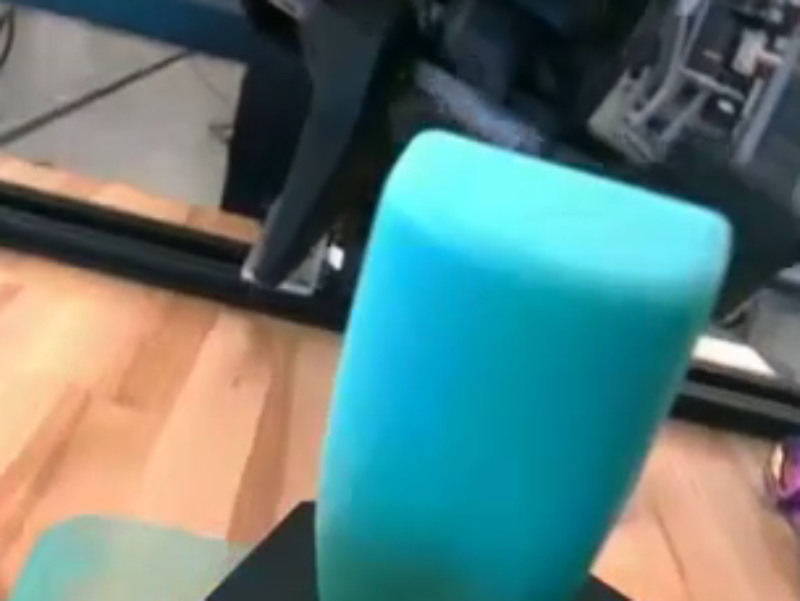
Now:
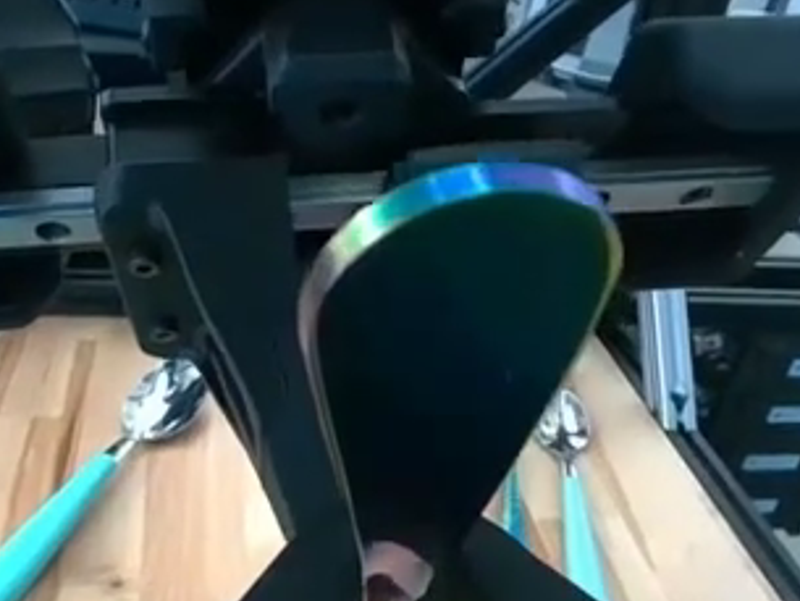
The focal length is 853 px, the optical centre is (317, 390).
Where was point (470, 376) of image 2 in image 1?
moved
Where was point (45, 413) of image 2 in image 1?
hidden
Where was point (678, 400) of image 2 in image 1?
out of view
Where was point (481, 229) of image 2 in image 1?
moved
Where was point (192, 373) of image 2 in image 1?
hidden
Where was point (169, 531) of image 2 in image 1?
hidden
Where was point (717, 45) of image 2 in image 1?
moved
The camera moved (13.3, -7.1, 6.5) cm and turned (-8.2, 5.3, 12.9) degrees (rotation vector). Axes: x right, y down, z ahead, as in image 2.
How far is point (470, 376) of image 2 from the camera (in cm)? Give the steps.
Same point in image 1: it moved, so can't triangulate
Depth ≈ 8.3 cm
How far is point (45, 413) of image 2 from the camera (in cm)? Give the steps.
Same point in image 1: hidden, so can't triangulate
Depth ≈ 42.2 cm
